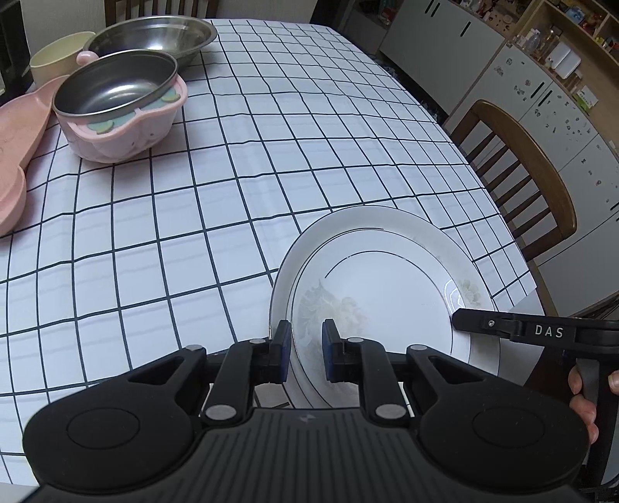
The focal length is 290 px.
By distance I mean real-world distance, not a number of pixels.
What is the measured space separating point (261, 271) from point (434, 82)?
2.295 meters

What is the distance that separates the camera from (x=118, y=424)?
0.048 metres

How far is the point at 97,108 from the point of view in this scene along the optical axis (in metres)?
0.207

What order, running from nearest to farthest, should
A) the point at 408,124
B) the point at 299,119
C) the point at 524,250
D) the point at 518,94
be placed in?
the point at 299,119 < the point at 408,124 < the point at 524,250 < the point at 518,94

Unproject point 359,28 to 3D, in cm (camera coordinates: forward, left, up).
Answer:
(216.9, -52.6, 228.4)

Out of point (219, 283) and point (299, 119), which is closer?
point (219, 283)

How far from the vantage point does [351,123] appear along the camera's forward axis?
34.0cm

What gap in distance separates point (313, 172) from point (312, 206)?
0.144 feet

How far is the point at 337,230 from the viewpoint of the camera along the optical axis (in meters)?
0.208

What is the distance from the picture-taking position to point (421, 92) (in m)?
1.929

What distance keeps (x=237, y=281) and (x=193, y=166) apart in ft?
0.389

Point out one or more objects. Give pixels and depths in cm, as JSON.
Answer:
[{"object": "pink plastic holder", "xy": [132, 137], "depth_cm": 18.1}]

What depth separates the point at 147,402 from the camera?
58mm

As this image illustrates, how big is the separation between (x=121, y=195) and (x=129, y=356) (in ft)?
0.441

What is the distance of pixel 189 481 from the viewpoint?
0.123 ft

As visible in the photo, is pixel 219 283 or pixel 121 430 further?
pixel 219 283

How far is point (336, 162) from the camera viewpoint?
294 millimetres

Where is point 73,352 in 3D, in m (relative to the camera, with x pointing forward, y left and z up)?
(0.144, 0.161, -0.064)
